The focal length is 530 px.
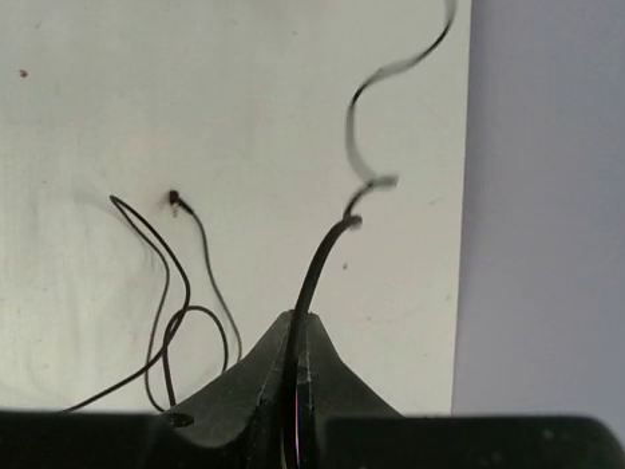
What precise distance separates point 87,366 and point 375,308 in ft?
1.037

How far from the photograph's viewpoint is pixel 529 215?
63.2cm

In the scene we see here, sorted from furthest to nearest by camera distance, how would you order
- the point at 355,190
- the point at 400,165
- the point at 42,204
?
the point at 400,165 → the point at 355,190 → the point at 42,204

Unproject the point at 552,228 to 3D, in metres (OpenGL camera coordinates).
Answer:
(0.282, 0.007, -0.612)

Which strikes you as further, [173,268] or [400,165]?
[400,165]

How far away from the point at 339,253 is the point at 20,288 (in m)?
0.295

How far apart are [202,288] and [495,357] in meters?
0.426

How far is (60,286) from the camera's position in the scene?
0.356 metres

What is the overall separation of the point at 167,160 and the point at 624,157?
466 millimetres

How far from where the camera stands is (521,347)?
648 millimetres

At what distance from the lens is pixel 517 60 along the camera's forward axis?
2.071ft

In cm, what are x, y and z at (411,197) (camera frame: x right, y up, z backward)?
(11.5, 4.2, -61.1)

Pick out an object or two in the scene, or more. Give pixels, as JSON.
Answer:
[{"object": "thin black cord", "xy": [316, 267]}]

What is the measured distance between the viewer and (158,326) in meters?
0.408

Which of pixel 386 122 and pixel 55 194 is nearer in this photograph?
pixel 55 194

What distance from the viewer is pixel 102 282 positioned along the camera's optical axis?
37.5 cm

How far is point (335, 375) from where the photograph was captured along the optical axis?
94 millimetres

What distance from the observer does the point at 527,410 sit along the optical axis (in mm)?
647
